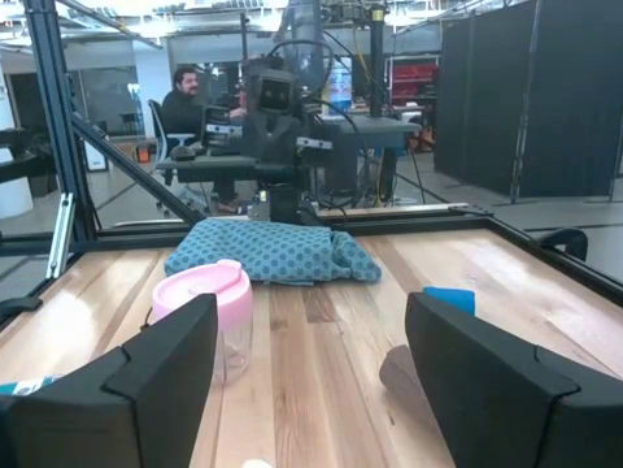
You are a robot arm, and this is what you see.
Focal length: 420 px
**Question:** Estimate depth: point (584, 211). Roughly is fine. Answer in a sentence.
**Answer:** From where the picture was taken, point (584, 211) is about 3.62 m away.

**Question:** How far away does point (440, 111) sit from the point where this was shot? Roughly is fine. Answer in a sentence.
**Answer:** Point (440, 111) sits 4.77 m from the camera.

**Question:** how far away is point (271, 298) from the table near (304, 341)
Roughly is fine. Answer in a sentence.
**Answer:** The 3D distance between the table near (304, 341) and point (271, 298) comes to 0.11 m.

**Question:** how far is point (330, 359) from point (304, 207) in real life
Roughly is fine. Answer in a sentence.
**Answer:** Point (304, 207) and point (330, 359) are 0.38 m apart.

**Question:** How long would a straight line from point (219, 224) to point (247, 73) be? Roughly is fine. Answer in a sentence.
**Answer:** As the crow flies, point (219, 224) to point (247, 73) is 0.22 m.

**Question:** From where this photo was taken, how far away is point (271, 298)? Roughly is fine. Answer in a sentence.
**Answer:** The camera sees point (271, 298) at a depth of 0.54 m.

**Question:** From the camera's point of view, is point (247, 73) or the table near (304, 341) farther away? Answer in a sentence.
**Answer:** Of the pair the table near (304, 341) and point (247, 73), the one farther out is point (247, 73).

